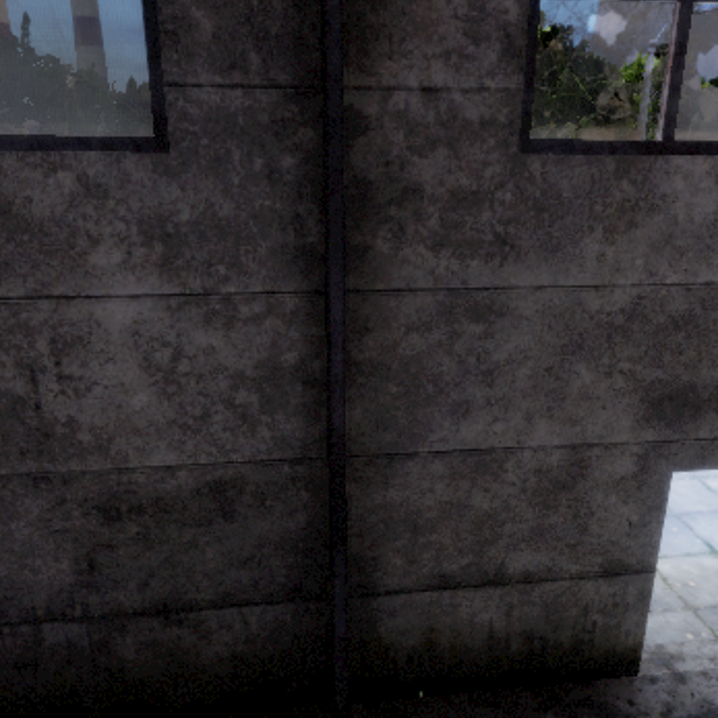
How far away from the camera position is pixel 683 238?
200 inches

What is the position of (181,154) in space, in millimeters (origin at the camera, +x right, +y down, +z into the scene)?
(-1182, -1354, 4478)

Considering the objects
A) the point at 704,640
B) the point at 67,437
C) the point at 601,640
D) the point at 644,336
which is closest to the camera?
the point at 67,437

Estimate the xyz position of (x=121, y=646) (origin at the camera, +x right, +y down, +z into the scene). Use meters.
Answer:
(-2.00, 2.43, 5.52)

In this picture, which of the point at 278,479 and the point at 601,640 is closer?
the point at 278,479

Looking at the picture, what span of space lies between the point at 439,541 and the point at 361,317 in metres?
2.08

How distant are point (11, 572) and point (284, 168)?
3.78m

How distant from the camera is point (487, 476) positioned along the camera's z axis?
547cm

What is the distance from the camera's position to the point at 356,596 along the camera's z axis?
18.6 ft

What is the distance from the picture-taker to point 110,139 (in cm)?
446

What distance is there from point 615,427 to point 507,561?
149cm

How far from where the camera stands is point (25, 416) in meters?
4.86

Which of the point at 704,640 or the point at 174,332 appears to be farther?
the point at 704,640

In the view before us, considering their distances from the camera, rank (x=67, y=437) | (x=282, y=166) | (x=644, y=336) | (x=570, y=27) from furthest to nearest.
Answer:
(x=570, y=27) → (x=644, y=336) → (x=67, y=437) → (x=282, y=166)

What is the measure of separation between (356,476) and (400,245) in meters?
1.87

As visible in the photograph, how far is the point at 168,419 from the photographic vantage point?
5.00 m

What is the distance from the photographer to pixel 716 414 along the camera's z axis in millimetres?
5556

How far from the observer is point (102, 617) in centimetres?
542

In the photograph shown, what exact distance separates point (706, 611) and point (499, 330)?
4.80 m

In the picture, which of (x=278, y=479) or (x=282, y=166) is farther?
(x=278, y=479)

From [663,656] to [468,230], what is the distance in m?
4.88

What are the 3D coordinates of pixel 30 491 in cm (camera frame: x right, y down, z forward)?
(-250, 102, 503)

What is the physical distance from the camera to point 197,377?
16.2 feet
